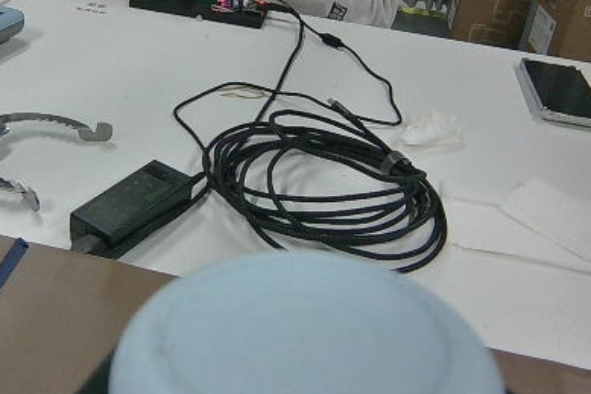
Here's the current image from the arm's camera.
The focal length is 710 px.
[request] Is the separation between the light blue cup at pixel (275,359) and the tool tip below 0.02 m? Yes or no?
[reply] No
